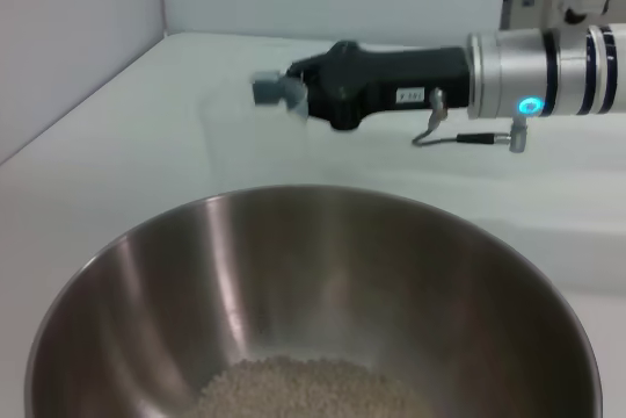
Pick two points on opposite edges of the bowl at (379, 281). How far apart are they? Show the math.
Actual span ≈ 21.6 cm
Edge pixels: (55, 301), (563, 301)
Apparent span = 563 − 55 = 508 px
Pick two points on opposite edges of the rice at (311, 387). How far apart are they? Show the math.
Actual span ≈ 10.4 cm
Edge pixels: (206, 387), (407, 387)
Apparent span = 407 − 206 = 201 px
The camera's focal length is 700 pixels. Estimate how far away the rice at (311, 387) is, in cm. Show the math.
Distance = focal length × actual span / apparent span = 700 × 10.4 / 201 = 36.2 cm
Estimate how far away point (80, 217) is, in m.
0.54
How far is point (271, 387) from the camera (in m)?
0.38
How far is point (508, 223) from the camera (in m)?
0.50
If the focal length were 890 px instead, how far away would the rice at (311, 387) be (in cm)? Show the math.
Distance = focal length × actual span / apparent span = 890 × 10.4 / 201 = 46.0 cm
